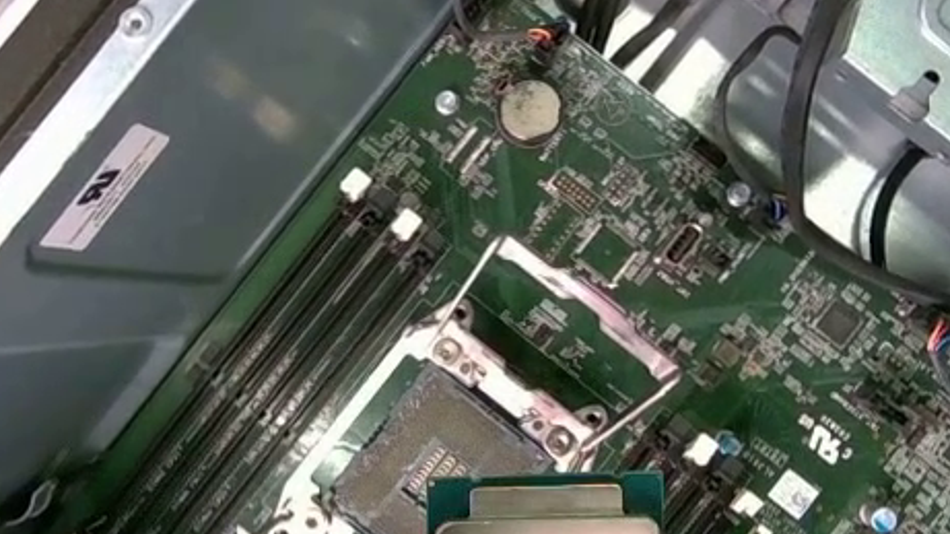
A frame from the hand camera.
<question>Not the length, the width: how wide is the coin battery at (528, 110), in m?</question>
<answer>That'd be about 0.019 m.</answer>
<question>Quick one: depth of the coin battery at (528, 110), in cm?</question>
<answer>26.6 cm, roughly.</answer>
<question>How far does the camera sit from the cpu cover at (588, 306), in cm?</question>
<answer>Roughly 26.8 cm.</answer>
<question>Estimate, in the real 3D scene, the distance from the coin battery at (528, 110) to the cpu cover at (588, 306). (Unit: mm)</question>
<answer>Estimated: 67 mm.</answer>
